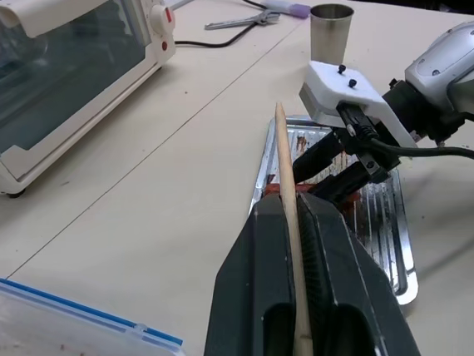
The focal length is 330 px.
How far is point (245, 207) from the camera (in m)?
0.31
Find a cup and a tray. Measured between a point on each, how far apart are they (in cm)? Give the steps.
Cup: pixel (329, 18), depth ≈ 45.8 cm
Tray: pixel (379, 220), depth ≈ 28.9 cm
Offset in the image plane ≈ 26.4 cm
Depth offset = 45.8 − 28.9 = 16.9 cm
Total distance = √(offset in the image plane² + depth offset²) = √(26.4² + 16.9²) = 31.3 cm
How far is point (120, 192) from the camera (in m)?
0.34
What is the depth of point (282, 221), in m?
0.08
